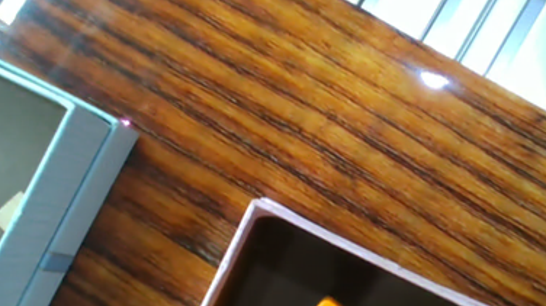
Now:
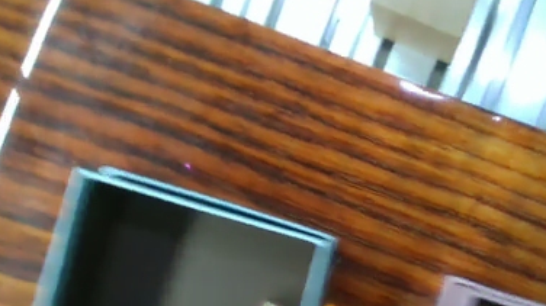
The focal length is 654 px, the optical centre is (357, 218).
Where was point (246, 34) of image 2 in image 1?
out of view
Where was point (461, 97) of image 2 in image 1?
out of view
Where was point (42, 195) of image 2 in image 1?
out of view
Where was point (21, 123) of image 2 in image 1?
out of view
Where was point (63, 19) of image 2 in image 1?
out of view
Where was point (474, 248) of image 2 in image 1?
[314, 177]
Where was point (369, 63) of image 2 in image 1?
out of view
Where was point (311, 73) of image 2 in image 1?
out of view
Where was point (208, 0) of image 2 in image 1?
out of view
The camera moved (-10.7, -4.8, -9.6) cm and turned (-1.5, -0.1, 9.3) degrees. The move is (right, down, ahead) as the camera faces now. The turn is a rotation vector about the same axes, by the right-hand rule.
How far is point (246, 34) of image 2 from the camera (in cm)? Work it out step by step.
Same point in image 1: out of view, so can't triangulate
Depth ≈ 45.5 cm
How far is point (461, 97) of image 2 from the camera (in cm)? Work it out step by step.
Same point in image 1: out of view, so can't triangulate
Depth ≈ 45.3 cm
